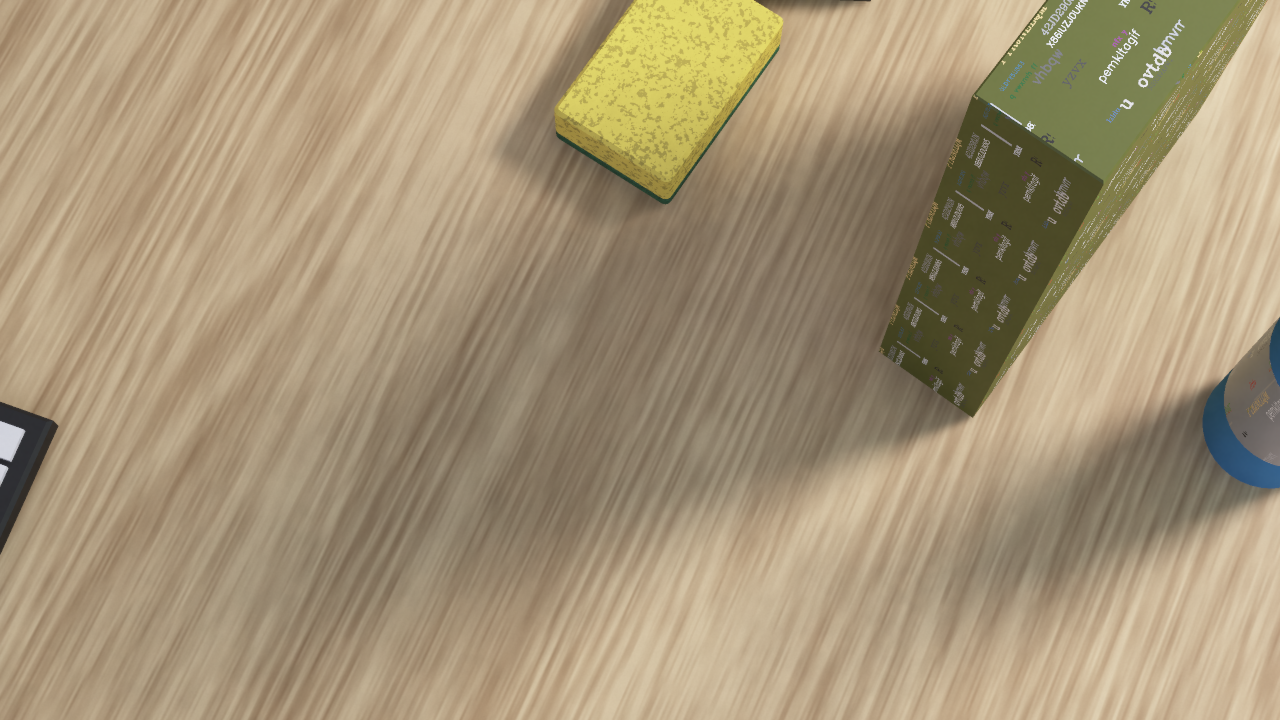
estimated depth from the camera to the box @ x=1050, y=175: 777 mm
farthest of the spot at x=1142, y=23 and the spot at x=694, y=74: The spot at x=694, y=74
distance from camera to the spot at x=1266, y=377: 943 mm
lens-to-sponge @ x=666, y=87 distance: 1061 mm
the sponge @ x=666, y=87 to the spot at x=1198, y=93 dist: 254 mm
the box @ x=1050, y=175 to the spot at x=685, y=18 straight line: 335 mm
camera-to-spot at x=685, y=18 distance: 1072 mm
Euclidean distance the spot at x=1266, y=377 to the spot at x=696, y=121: 294 mm
